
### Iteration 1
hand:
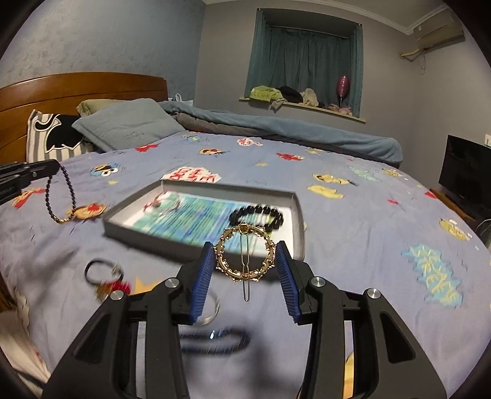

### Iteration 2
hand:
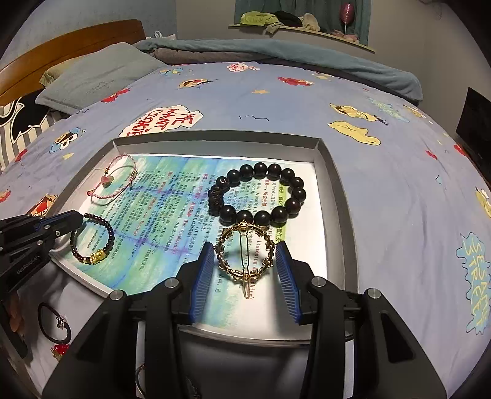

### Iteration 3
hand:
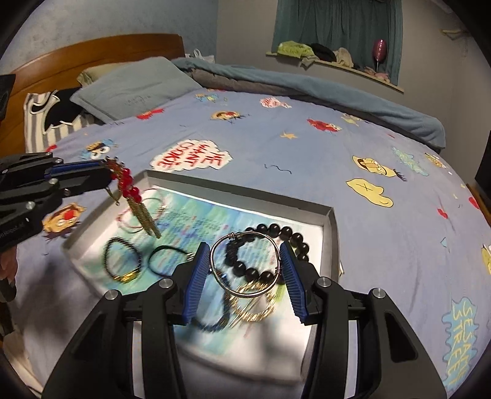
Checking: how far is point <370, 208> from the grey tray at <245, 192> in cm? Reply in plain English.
About 20.9 cm, straight-line.
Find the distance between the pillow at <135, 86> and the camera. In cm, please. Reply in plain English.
Roughly 67.5 cm from the viewpoint.
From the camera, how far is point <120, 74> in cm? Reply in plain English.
Estimated at 64.2 cm.
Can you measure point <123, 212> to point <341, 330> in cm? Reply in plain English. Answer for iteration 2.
About 20.6 cm apart.
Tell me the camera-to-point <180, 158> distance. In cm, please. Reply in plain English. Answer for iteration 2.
It's about 22.9 cm away.
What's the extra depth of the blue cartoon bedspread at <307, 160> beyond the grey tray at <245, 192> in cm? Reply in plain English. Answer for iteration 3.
Around 13.6 cm, I think.
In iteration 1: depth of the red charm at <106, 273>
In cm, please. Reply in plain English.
Close to 17.8 cm.
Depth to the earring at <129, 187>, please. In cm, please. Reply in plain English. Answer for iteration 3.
Looks like 12.7 cm.
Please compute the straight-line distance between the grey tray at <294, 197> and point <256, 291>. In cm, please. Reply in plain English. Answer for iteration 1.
It's about 20.4 cm.
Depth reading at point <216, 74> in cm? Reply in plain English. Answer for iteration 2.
Looks like 59.2 cm.
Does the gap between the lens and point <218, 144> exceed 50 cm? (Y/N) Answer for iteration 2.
N.
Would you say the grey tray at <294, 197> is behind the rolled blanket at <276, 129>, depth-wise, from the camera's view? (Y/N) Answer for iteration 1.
N.
